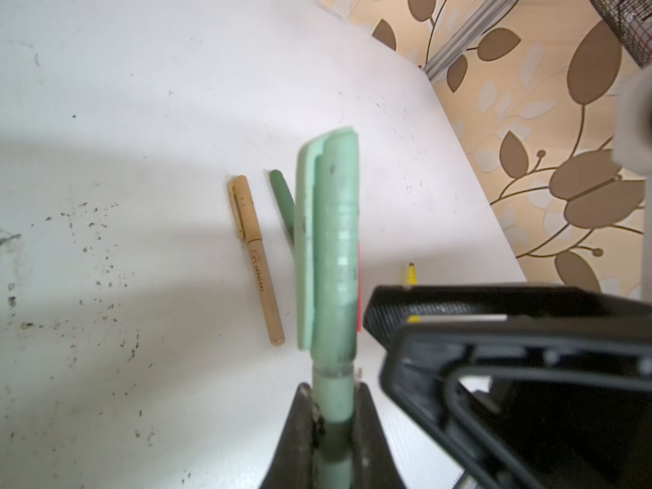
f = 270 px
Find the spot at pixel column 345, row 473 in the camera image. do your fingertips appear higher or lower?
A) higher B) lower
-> A
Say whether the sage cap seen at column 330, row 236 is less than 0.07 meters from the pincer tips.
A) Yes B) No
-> A
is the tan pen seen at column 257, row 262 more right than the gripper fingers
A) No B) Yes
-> A
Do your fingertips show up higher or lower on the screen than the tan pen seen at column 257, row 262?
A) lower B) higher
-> A
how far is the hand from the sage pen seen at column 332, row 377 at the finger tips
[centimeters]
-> 1.7 centimeters
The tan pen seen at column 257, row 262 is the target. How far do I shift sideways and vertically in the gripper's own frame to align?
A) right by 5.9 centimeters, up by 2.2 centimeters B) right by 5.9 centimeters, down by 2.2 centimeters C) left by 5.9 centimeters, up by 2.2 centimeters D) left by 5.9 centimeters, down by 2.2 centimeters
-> D
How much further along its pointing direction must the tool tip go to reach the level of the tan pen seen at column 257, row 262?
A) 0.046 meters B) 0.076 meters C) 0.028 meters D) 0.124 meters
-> D
